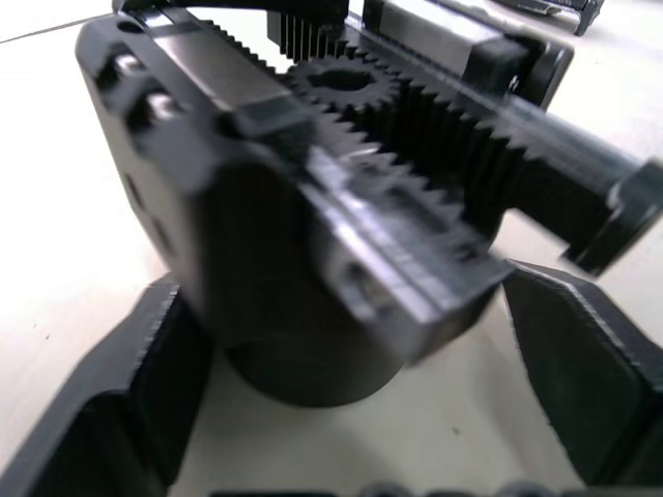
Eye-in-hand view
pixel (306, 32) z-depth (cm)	7.8
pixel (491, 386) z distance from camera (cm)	9.1
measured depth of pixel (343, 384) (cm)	7.8
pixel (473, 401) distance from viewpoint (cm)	8.8
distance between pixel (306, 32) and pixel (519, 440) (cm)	9.1
